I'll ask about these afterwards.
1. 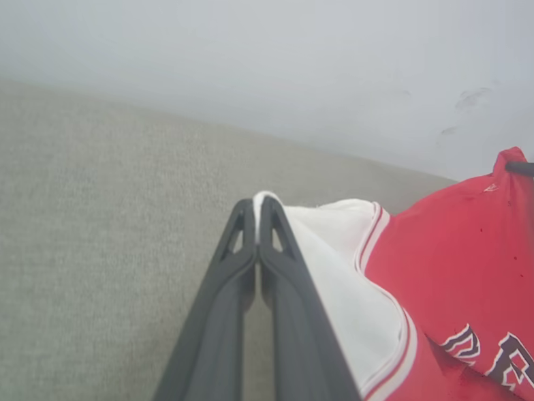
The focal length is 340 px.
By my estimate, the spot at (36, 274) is 20 centimeters from the camera.
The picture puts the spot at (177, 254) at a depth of 26 centimeters.
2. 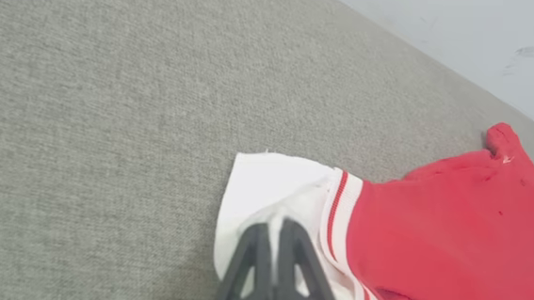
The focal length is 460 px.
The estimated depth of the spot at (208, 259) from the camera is 17 centimeters.
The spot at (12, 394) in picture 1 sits 16 centimeters from the camera.
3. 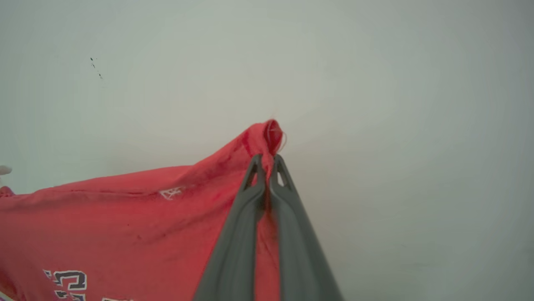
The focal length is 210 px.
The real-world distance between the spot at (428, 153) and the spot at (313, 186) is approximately 17 centimeters.
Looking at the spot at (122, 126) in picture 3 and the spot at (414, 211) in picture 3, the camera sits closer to the spot at (414, 211) in picture 3.
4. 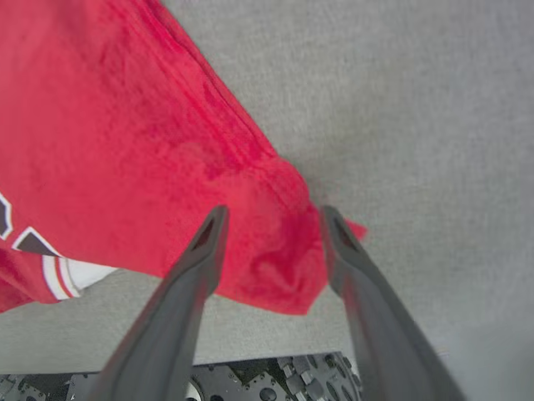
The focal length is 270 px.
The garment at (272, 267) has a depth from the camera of 17 centimeters.
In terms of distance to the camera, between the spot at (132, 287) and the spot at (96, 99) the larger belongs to the spot at (132, 287).
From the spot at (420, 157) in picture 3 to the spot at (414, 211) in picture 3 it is 9 centimeters.
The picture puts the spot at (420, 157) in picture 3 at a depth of 28 centimeters.
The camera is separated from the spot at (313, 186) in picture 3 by 33 centimeters.
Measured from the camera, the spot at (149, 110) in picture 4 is 16 centimeters away.
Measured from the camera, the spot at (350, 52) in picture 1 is 56 centimeters away.
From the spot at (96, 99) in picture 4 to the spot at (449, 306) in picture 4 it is 26 centimeters.
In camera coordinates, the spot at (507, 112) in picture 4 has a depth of 15 centimeters.
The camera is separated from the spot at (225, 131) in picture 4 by 16 centimeters.
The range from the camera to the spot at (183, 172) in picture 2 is 19 centimeters.
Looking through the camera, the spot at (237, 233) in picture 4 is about 17 centimeters away.
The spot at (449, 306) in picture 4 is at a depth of 17 centimeters.
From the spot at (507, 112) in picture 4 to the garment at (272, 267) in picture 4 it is 17 centimeters.
